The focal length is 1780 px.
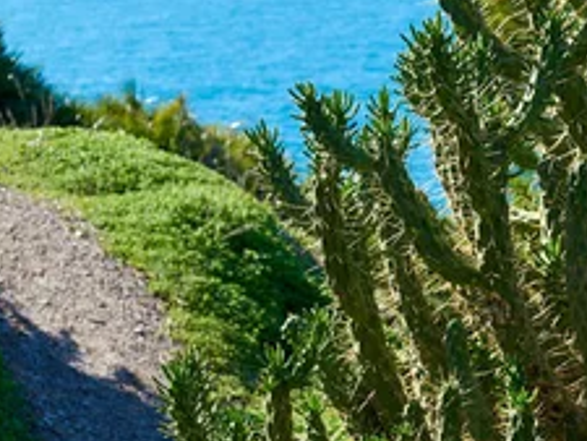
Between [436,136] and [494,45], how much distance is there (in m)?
0.37

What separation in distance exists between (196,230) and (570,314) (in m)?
8.67

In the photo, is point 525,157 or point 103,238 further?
point 103,238

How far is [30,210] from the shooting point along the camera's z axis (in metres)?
13.8

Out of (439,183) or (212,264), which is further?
(212,264)

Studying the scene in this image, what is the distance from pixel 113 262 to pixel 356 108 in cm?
836

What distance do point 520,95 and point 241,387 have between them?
20.3ft

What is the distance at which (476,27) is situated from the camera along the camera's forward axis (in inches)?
217

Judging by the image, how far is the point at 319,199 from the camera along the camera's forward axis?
5283mm

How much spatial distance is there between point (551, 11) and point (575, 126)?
413 millimetres

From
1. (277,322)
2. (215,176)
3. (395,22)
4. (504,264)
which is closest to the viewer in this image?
(504,264)

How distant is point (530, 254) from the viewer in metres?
5.84

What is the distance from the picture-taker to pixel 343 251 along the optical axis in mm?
5345

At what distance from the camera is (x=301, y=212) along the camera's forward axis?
5.38 m

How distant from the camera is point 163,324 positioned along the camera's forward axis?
40.6ft

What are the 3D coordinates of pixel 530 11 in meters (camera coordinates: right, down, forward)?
(0.73, -0.65, 5.50)

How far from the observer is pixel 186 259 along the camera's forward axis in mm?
13255

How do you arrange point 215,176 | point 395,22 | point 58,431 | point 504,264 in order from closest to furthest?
point 504,264 < point 58,431 < point 215,176 < point 395,22

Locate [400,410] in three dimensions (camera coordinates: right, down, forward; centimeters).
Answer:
(34, 61, 569)

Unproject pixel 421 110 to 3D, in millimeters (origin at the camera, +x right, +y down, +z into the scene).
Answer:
(352, -301, 4895)

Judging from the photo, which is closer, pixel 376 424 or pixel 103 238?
pixel 376 424

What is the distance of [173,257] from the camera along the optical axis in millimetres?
13247

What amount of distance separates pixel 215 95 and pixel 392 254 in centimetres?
3904
